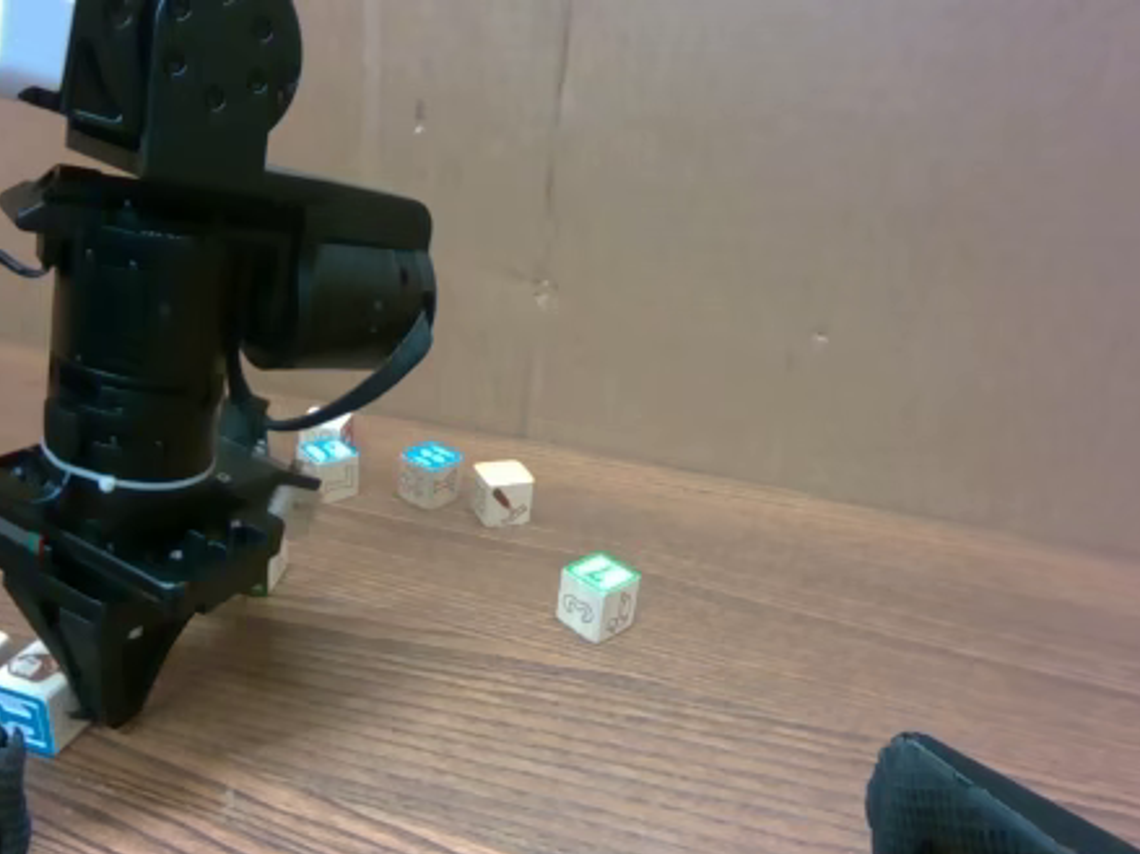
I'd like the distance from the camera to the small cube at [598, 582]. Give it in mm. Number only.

419

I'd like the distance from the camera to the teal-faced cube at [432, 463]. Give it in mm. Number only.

533

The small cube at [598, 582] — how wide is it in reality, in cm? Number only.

4

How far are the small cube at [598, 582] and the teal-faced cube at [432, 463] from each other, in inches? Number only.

6

